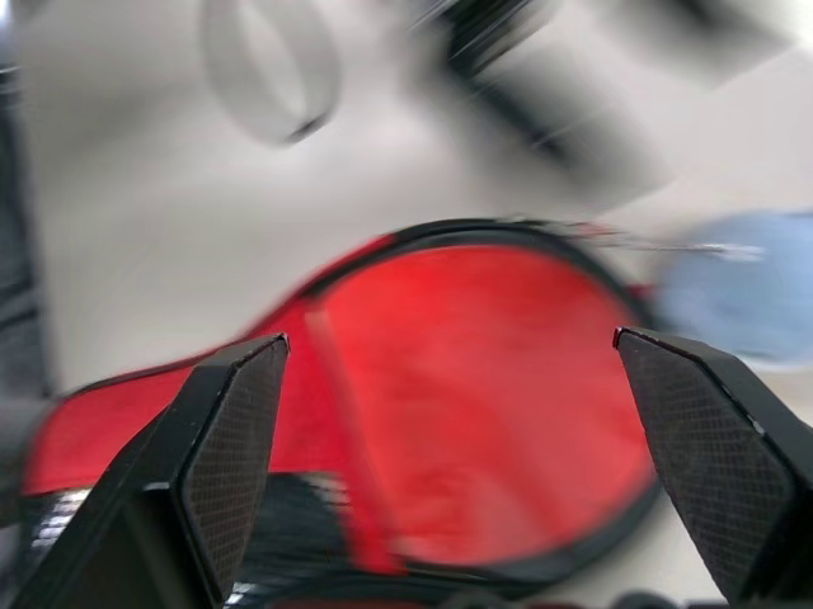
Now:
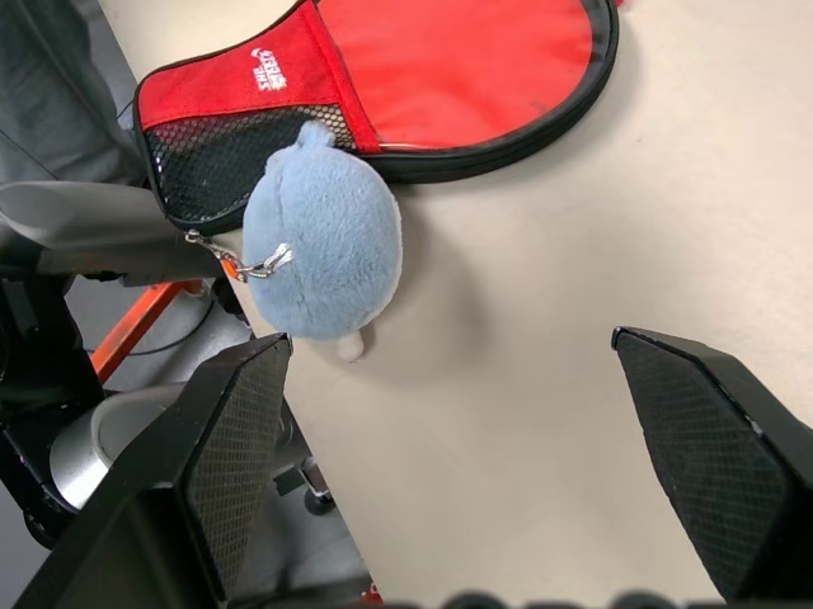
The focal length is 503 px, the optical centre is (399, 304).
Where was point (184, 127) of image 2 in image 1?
hidden
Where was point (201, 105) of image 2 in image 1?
hidden
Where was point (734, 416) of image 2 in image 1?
on the gripper
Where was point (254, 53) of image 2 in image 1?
hidden
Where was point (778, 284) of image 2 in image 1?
out of view
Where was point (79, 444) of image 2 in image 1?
out of view
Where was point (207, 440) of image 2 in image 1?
on the gripper
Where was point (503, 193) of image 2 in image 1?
out of view
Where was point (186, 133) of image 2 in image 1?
hidden
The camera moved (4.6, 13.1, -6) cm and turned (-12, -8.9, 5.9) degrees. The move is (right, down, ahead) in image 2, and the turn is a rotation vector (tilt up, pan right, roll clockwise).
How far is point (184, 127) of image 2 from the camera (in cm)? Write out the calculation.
Same point in image 1: hidden, so can't triangulate
Depth by eye ≈ 26.6 cm
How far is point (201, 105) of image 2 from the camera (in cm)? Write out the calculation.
Same point in image 1: hidden, so can't triangulate
Depth by eye ≈ 26.9 cm
